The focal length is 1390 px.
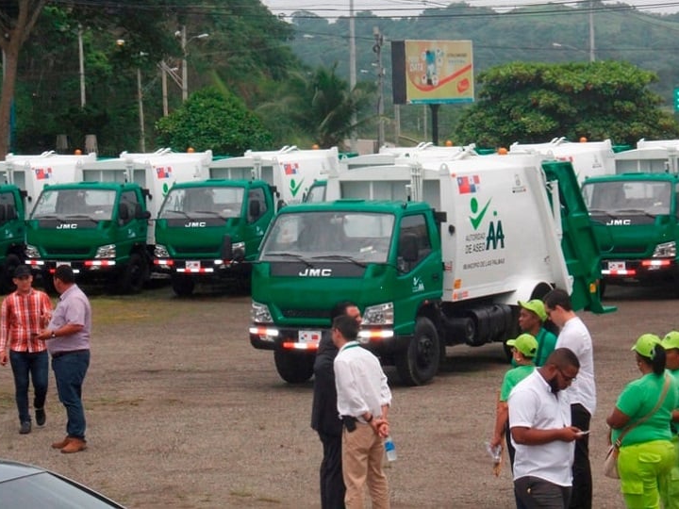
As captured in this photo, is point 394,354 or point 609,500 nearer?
point 609,500

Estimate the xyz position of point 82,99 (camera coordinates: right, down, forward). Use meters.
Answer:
(-10.60, -6.40, 57.53)

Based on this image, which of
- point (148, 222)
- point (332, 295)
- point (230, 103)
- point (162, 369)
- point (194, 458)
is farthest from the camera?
point (230, 103)

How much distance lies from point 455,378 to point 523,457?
9898 mm

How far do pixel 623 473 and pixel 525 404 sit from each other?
1096 millimetres

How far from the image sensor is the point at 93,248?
91.8 feet

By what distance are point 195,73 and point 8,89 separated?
108 feet

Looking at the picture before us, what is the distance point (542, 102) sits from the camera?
54659 millimetres

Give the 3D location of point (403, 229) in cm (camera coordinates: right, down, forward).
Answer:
(75, -30, 1653)

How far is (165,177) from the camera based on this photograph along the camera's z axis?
101ft

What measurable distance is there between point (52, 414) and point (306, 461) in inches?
156

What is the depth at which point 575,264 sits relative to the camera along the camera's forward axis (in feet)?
64.4

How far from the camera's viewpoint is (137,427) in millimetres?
14413

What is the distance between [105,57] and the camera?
201 ft

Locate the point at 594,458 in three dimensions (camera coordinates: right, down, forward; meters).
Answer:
(2.30, 1.84, 12.58)

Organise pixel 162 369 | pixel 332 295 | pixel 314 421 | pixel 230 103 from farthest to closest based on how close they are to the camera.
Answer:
1. pixel 230 103
2. pixel 162 369
3. pixel 332 295
4. pixel 314 421

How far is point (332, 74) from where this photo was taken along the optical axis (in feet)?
173

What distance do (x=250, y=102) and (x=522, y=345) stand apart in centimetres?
6302

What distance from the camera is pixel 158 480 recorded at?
11757mm

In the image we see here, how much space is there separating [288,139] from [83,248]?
28.3 m

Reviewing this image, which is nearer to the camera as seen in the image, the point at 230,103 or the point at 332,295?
the point at 332,295

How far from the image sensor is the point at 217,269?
27.3 meters

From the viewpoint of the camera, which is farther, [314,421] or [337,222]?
[337,222]
